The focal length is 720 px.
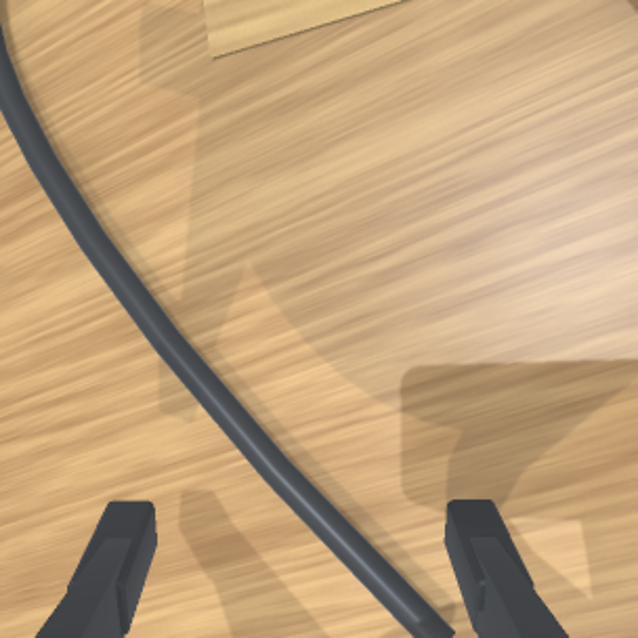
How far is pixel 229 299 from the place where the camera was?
154 mm

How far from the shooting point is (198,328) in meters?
0.156

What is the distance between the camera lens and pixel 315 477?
5.76 inches

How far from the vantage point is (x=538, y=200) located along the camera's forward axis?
134 mm

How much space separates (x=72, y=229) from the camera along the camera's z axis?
15.8 centimetres

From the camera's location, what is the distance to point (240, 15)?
0.153 metres

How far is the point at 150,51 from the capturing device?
162 mm

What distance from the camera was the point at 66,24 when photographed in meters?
0.169

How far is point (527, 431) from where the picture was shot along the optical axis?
133 millimetres
